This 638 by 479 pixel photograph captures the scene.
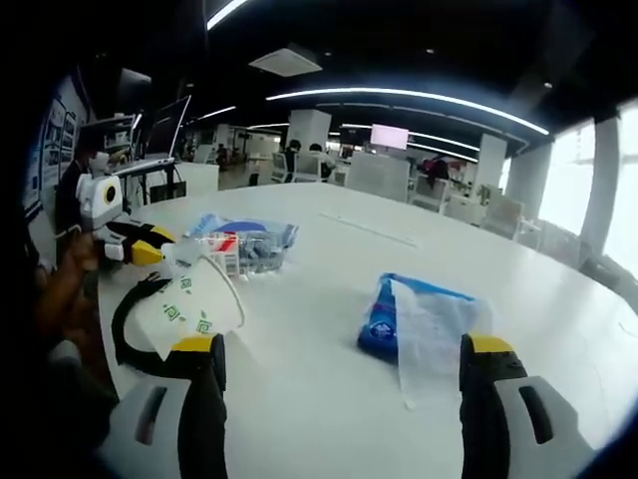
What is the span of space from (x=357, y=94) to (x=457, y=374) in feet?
16.273

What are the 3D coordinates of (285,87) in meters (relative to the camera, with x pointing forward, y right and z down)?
(3.632, -1.146, -3.446)

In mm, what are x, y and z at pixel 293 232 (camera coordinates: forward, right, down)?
(395, -83, -21)

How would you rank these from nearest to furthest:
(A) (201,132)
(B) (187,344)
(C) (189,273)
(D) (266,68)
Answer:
(B) (187,344) < (C) (189,273) < (D) (266,68) < (A) (201,132)

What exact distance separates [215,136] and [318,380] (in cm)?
553.7

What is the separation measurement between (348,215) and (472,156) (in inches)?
194.05

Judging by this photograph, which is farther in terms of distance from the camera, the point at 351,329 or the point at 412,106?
the point at 412,106

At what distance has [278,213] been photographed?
0.589 metres

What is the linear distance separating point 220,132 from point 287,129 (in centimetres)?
173.3

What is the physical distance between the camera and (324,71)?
2895 millimetres

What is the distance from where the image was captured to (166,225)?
0.377 meters

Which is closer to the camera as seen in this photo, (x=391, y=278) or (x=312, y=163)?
(x=391, y=278)

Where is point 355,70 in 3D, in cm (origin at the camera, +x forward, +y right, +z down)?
(274.0, 31.0, -299.1)

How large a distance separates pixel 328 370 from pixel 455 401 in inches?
4.97

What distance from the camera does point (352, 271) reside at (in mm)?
343

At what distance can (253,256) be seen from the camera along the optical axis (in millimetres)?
274

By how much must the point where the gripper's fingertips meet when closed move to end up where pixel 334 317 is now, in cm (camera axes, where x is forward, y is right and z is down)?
(10.7, -1.5, 3.1)

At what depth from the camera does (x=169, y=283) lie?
0.412 ft

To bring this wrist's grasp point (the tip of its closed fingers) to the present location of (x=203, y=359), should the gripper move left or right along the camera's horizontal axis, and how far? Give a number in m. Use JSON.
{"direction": "left", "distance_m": 0.067}

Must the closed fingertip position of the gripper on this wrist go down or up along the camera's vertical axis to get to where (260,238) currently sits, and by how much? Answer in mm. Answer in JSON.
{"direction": "up", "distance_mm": 63}

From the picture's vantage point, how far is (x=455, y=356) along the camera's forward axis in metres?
0.171

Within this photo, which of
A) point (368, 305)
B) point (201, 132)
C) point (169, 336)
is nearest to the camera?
point (169, 336)

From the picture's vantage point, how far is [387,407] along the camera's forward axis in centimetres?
13.2

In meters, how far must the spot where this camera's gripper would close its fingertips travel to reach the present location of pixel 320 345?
0.083

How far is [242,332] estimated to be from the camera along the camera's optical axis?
18.4 cm

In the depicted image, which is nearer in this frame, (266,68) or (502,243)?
(502,243)

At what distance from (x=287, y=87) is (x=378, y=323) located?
503.4 centimetres
